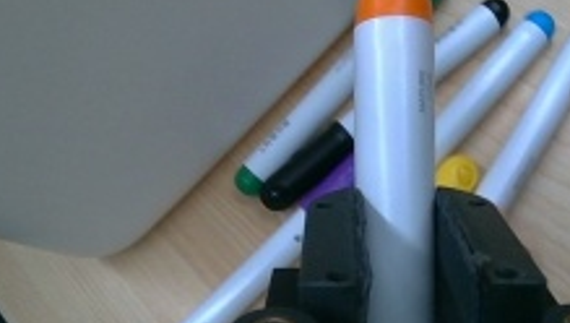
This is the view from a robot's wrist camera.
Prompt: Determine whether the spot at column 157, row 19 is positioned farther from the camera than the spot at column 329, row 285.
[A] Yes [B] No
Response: A

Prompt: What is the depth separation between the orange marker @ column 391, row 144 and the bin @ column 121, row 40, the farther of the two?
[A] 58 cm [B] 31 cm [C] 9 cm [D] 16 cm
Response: C

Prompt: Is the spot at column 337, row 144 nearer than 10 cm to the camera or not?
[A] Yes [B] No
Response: B

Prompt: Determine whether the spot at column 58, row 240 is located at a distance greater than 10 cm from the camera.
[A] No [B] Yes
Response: B

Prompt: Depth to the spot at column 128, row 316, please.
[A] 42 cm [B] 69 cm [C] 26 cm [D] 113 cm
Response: C

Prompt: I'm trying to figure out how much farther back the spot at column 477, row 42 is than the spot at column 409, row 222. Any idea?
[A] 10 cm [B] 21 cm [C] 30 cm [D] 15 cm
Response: D

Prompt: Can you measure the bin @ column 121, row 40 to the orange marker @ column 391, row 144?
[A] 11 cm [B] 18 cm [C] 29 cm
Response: A

